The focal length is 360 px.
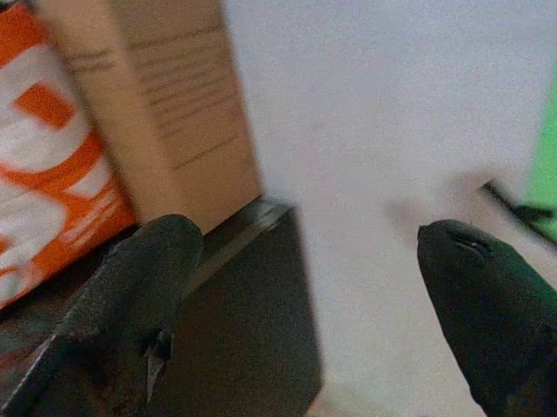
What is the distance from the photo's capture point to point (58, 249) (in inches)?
18.70

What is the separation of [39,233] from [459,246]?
0.51 metres

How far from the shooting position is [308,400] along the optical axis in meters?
0.78

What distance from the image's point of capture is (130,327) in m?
0.06

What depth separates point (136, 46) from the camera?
37.8cm

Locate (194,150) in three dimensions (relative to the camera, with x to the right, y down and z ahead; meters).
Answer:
(-0.112, -0.078, 0.467)

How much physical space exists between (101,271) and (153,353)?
0.063ft

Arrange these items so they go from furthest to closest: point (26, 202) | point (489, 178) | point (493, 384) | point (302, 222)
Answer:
point (302, 222)
point (26, 202)
point (489, 178)
point (493, 384)

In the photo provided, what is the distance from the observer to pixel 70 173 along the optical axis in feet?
1.53

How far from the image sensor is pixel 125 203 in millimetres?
546

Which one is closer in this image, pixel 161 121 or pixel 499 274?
pixel 499 274

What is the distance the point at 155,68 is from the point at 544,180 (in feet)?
1.39

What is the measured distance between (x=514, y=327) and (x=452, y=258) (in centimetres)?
2.0

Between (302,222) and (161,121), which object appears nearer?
(161,121)

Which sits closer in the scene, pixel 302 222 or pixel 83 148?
pixel 83 148

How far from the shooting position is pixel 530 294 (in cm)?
6.6

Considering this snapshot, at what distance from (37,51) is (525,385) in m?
0.55

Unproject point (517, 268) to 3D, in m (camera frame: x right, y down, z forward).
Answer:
(0.049, 0.012, 0.071)

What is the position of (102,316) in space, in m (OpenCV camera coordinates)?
(-0.030, 0.018, 0.059)

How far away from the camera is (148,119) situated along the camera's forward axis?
0.41m

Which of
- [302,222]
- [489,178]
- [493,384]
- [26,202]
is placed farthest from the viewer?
[302,222]

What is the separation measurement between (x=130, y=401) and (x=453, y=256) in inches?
2.90

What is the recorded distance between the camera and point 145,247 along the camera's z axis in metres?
0.08
